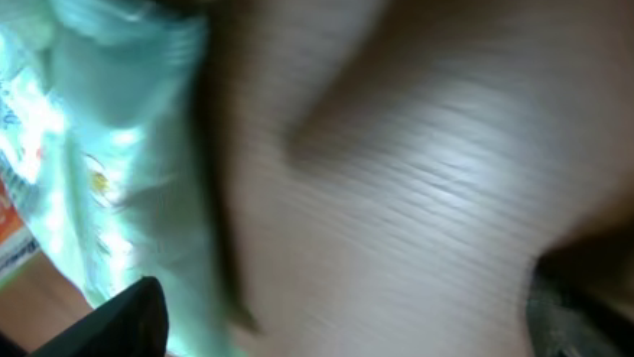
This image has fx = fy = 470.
- the pale green packet separation from fingertips: 76 mm
